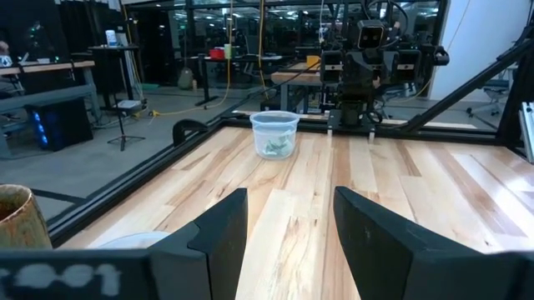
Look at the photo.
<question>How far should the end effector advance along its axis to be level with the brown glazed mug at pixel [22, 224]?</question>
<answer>3.5 inches from the fingertips.</answer>
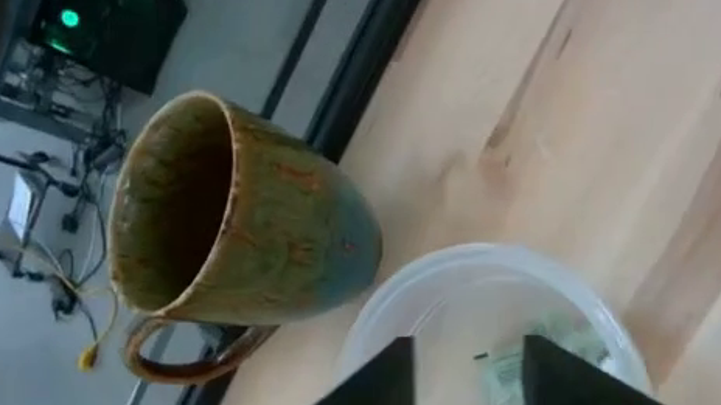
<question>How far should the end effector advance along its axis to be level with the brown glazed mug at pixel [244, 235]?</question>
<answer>3.5 inches from the fingertips.</answer>
